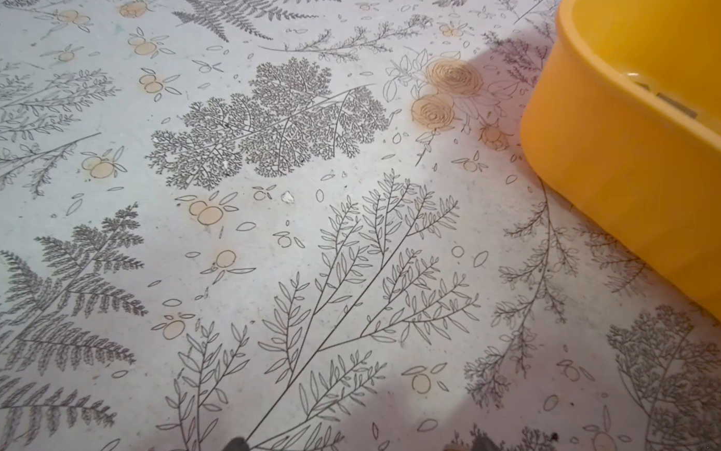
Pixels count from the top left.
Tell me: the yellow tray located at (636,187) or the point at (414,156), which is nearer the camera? yellow tray located at (636,187)
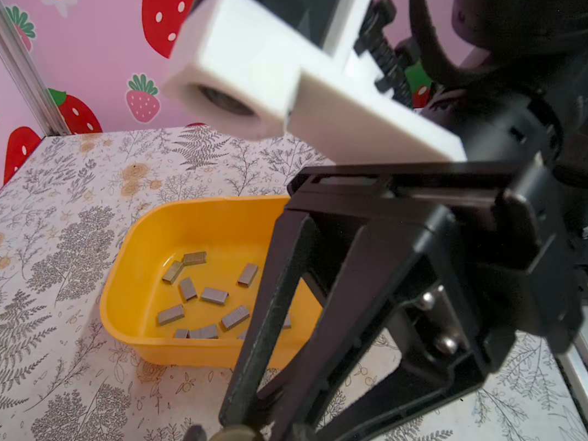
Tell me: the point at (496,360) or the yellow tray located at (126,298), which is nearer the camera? point at (496,360)
